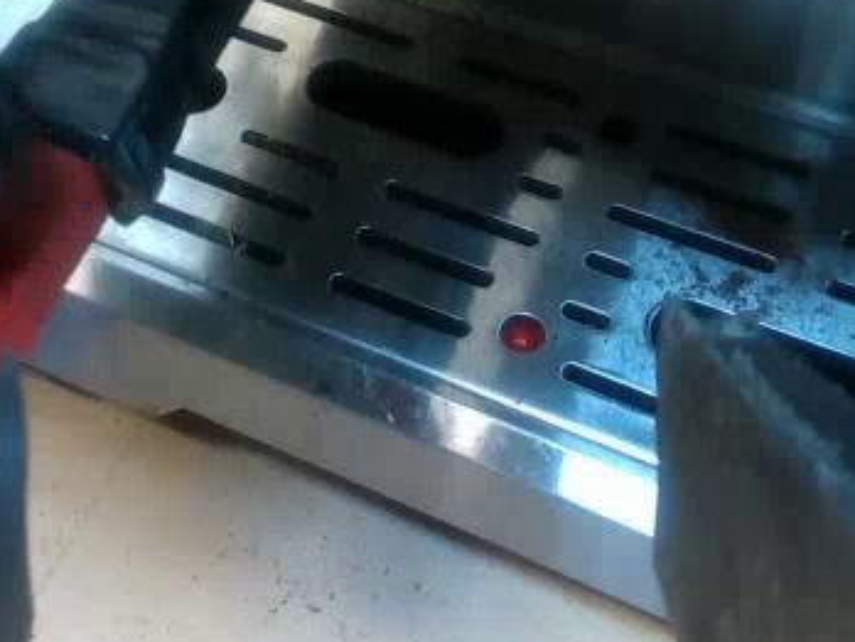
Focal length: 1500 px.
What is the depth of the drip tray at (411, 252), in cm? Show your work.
Physical size ≈ 13.2 cm
Opposite edges: (517, 550), (689, 81)
Apparent size = sqrt((689 - 517)^2 + (550 - 81)^2) = 500 px
Distance from the camera = focal length * physical size / apparent size = 1500 * 13.2 / 500 = 39.6 cm
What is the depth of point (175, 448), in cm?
39.8
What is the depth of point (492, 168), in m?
0.388
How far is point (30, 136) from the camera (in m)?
0.234
